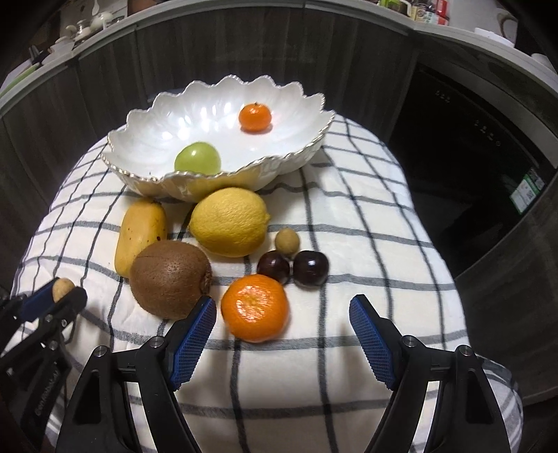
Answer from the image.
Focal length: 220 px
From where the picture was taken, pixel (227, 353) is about 13.5 cm away.
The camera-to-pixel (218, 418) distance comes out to 10.5 cm.
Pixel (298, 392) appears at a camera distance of 12.2 cm.
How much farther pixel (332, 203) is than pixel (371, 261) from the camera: 3.8 cm.
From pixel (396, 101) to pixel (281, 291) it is 85.2 cm.
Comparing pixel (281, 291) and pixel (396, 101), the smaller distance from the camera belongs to pixel (281, 291).
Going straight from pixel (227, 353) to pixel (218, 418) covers 5.2 cm.
